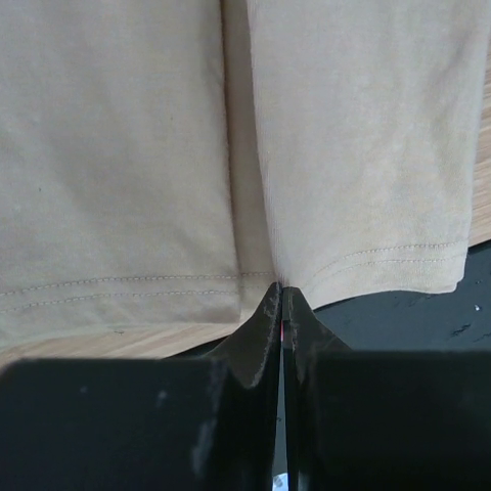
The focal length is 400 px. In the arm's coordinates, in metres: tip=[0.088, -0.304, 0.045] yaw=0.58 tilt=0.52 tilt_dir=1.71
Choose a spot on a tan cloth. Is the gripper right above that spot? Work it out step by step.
Tan cloth: pixel (136, 183)
Going straight down, the gripper lands at: (272, 271)
Gap right in the image ~ -0.051 m
Gap up in the image ~ 0.038 m
Image right, in the arm's axes = (cos(yaw), sin(yaw)) = (cos(0.58), sin(0.58)) = (0.836, 0.548)
Image up, in the arm's axes = (-sin(yaw), cos(yaw)) = (-0.548, 0.836)
Move = gap right * image right + gap up * image up = -0.051 * (0.836, 0.548) + 0.038 * (-0.548, 0.836) = (-0.063, 0.004) m
New position = tip + move = (0.088, -0.304) + (-0.063, 0.004) = (0.025, -0.300) m
Length of the move = sqrt((-0.063)**2 + 0.004**2) = 0.063 m
Lined up (within 0.02 m)? 0.063 >= 0.02, so no
